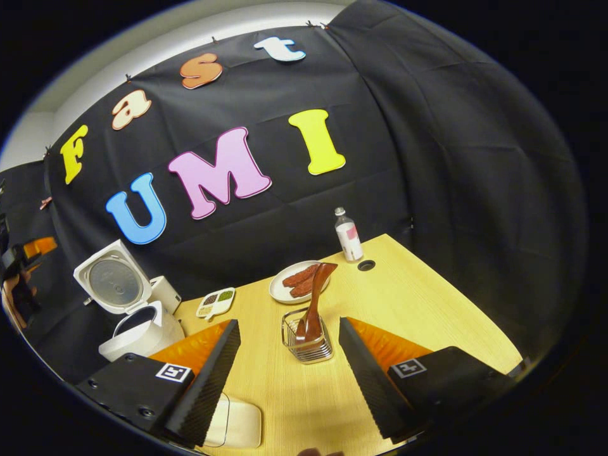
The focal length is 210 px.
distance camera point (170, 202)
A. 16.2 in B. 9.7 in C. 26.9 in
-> C. 26.9 in
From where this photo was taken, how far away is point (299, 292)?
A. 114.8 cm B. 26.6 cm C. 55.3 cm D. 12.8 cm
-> C. 55.3 cm
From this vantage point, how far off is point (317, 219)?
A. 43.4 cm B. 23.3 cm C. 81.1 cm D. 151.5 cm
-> C. 81.1 cm
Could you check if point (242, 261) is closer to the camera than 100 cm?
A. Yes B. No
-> A. Yes
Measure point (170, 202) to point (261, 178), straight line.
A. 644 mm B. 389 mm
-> B. 389 mm
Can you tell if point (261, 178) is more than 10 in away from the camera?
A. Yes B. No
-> A. Yes
